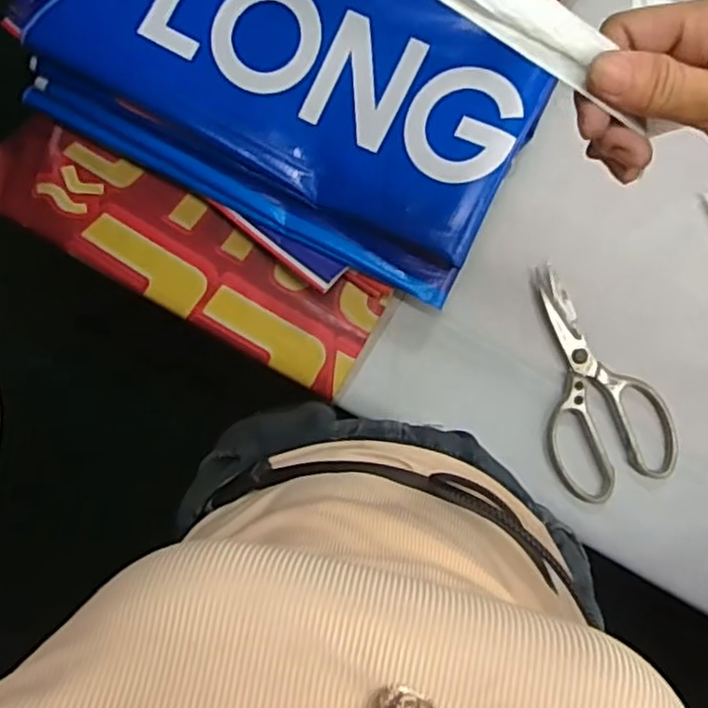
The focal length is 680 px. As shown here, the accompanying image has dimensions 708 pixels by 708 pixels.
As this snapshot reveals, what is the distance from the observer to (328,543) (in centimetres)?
32.9

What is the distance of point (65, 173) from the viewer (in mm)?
596

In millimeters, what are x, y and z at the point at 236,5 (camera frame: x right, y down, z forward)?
(-97, -288, 566)

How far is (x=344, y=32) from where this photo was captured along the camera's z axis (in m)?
0.56

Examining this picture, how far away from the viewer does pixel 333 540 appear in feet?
1.10

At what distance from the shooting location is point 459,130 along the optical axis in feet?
1.75

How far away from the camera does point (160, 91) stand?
0.57m

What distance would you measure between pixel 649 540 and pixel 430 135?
0.39 m

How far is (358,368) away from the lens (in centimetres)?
58.9

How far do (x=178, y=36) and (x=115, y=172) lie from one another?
125mm

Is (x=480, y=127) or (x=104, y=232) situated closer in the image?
(x=480, y=127)

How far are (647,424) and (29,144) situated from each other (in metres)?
0.59

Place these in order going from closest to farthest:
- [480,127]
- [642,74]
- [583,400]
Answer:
1. [642,74]
2. [480,127]
3. [583,400]

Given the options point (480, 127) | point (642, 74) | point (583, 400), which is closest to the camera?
point (642, 74)

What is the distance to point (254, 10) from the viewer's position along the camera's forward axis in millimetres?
565

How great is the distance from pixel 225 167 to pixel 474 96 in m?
0.21

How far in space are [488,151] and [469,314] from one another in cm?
14.0

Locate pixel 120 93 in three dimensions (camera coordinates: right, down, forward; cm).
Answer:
(-19.3, -21.4, 56.5)

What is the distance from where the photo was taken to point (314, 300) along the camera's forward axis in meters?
0.60

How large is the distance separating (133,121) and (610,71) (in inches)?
17.30

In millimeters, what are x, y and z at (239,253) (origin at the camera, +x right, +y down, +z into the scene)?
(-99, -87, 594)

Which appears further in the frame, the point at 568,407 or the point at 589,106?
the point at 568,407

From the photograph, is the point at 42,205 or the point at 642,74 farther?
the point at 42,205
